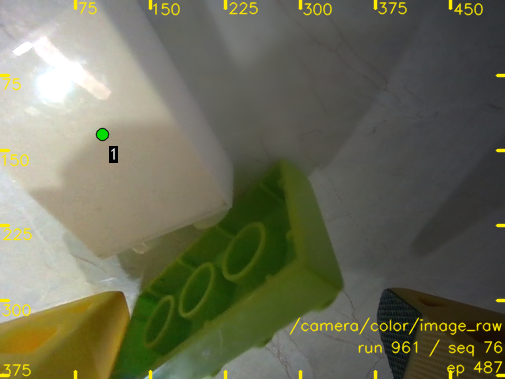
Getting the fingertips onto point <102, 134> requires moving 2.5 cm left, 5.9 cm up and 2.0 cm back.
